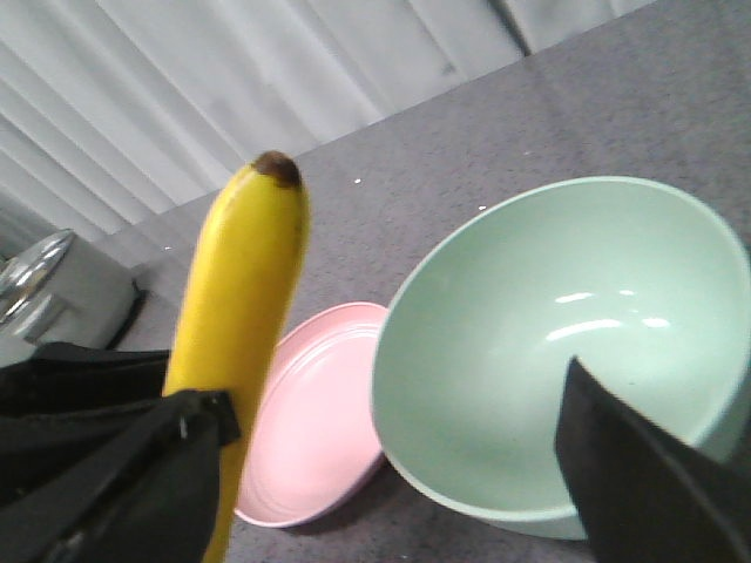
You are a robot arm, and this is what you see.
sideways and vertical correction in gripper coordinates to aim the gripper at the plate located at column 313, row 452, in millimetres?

Go 48 mm left and 222 mm down.

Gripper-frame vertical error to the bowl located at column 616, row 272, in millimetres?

It's 52 mm down in the gripper's frame.

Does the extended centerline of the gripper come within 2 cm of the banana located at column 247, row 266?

No

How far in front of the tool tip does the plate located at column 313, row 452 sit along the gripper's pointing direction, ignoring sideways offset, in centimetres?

Approx. 27.5 cm.

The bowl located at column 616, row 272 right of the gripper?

Yes

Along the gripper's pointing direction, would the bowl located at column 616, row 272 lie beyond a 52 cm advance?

No

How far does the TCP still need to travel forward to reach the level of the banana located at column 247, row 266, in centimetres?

Estimated 6.0 cm.

